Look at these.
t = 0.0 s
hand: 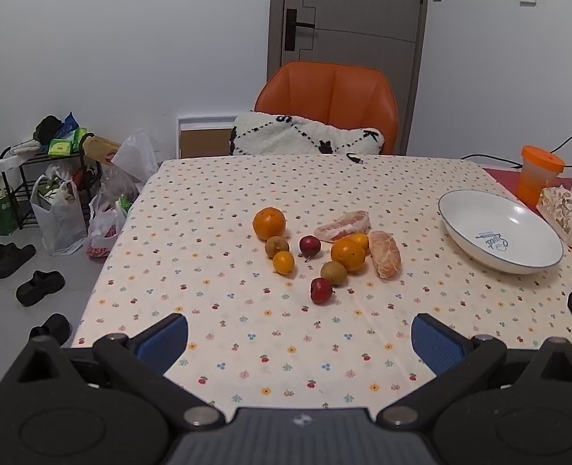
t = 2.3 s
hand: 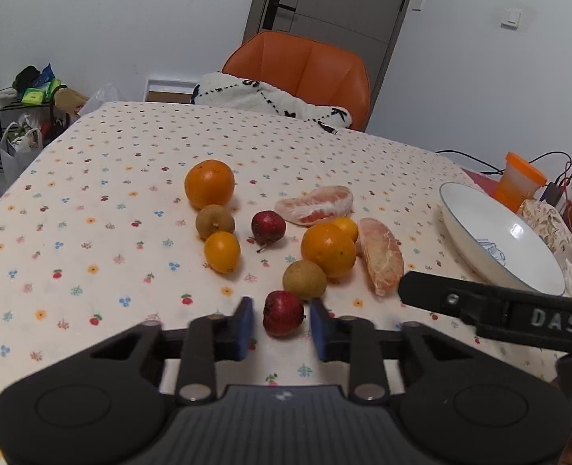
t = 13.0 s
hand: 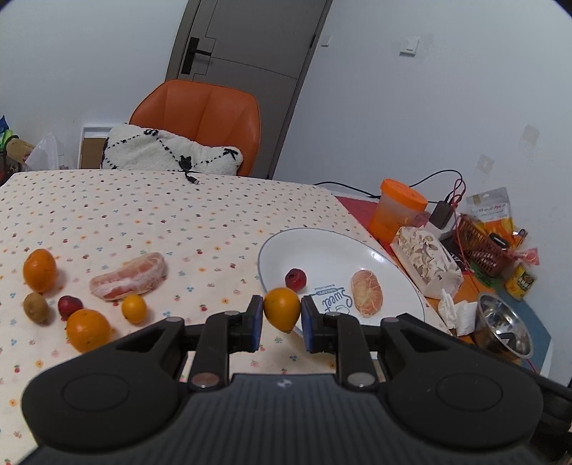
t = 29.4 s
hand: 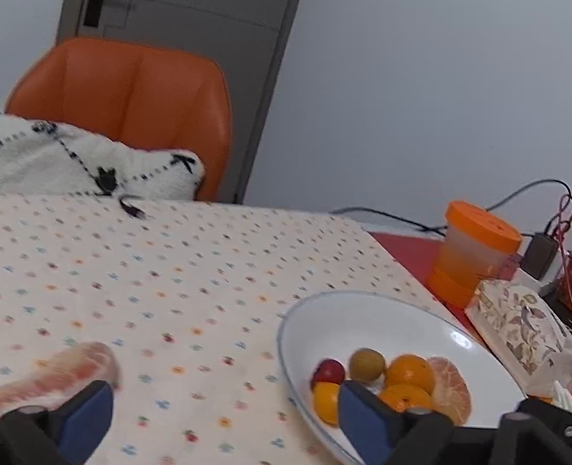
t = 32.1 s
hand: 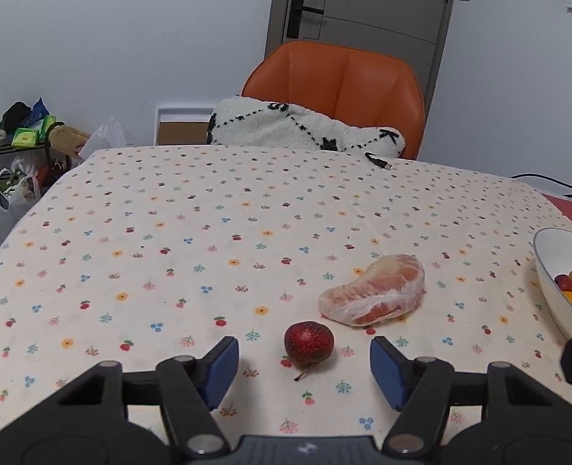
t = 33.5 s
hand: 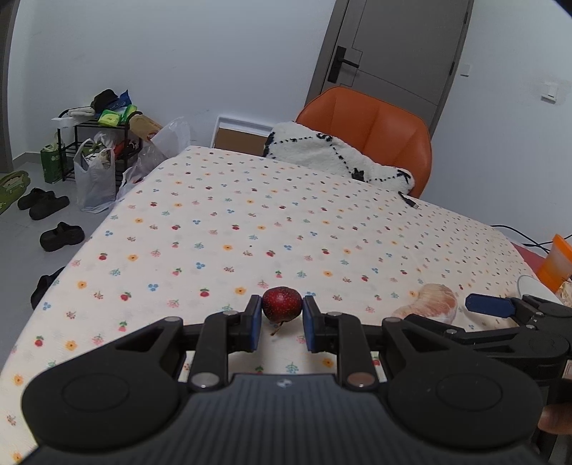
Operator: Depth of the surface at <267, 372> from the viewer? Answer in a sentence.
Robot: As far as I can tell, the surface at <267, 372> is 14.1 centimetres from the camera.
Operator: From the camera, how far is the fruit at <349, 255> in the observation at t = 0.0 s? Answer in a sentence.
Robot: The scene depth at the fruit at <349, 255> in the observation at t = 0.0 s is 36.1 centimetres.
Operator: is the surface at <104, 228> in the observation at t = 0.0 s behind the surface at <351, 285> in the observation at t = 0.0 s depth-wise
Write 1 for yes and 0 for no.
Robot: 1
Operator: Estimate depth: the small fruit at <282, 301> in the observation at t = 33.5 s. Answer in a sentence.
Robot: Looking through the camera, the small fruit at <282, 301> in the observation at t = 33.5 s is about 14.4 centimetres away.
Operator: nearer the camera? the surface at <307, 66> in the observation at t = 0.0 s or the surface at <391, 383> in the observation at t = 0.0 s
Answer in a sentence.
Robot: Comparing how far the surface at <307, 66> in the observation at t = 0.0 s and the surface at <391, 383> in the observation at t = 0.0 s are from the camera, the nearer is the surface at <391, 383> in the observation at t = 0.0 s.
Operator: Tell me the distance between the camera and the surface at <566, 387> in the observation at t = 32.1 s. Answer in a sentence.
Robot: The image puts the surface at <566, 387> in the observation at t = 32.1 s at a depth of 15.4 centimetres.
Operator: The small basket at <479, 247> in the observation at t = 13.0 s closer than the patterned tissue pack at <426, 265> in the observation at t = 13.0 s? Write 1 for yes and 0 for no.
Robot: 0
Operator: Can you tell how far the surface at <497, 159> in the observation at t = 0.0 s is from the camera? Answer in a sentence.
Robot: The surface at <497, 159> in the observation at t = 0.0 s sits 119.4 centimetres from the camera.
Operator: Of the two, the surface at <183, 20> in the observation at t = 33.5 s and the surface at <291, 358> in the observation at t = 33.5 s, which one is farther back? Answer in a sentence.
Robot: When the surface at <183, 20> in the observation at t = 33.5 s and the surface at <291, 358> in the observation at t = 33.5 s are compared by camera distance, the farther is the surface at <183, 20> in the observation at t = 33.5 s.
